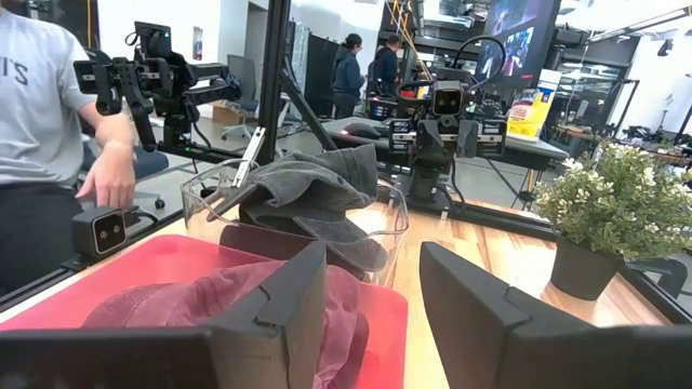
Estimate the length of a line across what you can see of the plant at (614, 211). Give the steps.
Real span: about 14.0 cm
Opposite edges: (614, 145), (614, 254)
Span in pixels = 254 - 145 = 109 px
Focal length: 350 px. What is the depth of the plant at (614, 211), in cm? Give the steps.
Distance from the camera = focal length * real span / span in pixels = 350 * 14.0 / 109 = 45.0 cm
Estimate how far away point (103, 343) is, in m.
0.034
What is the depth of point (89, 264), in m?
0.404
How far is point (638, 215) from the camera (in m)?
0.417
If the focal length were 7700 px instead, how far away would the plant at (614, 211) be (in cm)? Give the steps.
Distance from the camera = focal length * real span / span in pixels = 7700 * 14.0 / 109 = 989.0 cm
